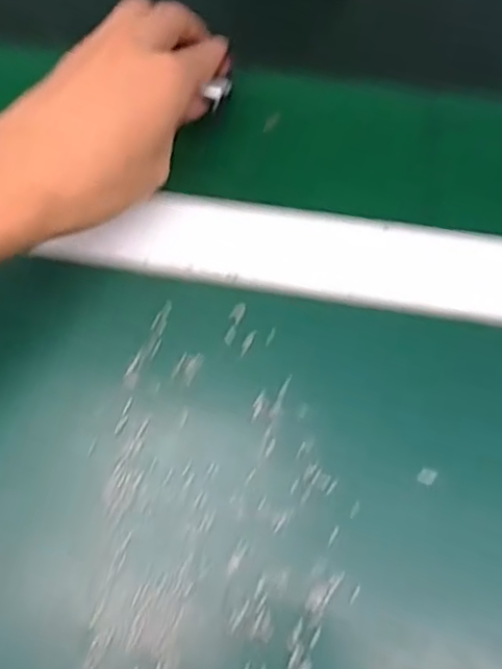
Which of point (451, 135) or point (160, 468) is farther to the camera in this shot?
point (451, 135)

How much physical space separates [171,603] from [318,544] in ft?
0.196

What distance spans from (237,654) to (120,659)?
4.3 cm

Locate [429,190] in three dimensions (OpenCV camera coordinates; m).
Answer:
(0.102, -0.083, 0.404)

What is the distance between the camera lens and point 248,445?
296 millimetres

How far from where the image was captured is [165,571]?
278 millimetres

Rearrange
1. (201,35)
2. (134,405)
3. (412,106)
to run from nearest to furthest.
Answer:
(134,405) < (201,35) < (412,106)

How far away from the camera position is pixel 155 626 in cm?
27.1

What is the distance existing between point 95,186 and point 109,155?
1.4 centimetres

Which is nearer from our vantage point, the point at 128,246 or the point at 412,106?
the point at 128,246

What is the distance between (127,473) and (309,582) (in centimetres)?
8.2

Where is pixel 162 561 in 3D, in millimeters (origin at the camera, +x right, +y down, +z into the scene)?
(-34, 86, 280)

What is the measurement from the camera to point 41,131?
26.4 centimetres

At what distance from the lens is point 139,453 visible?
294 millimetres

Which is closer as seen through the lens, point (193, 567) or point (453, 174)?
point (193, 567)

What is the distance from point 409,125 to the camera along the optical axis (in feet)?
1.291

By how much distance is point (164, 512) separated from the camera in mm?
286

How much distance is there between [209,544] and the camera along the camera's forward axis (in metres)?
0.282

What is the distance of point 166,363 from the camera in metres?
0.309

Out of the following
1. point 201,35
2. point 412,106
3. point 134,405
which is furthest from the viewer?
point 412,106

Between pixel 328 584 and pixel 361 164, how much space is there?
23.4 cm

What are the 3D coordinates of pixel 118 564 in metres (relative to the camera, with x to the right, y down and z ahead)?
(-0.052, 0.088, 0.279)

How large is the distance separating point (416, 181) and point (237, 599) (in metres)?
0.248
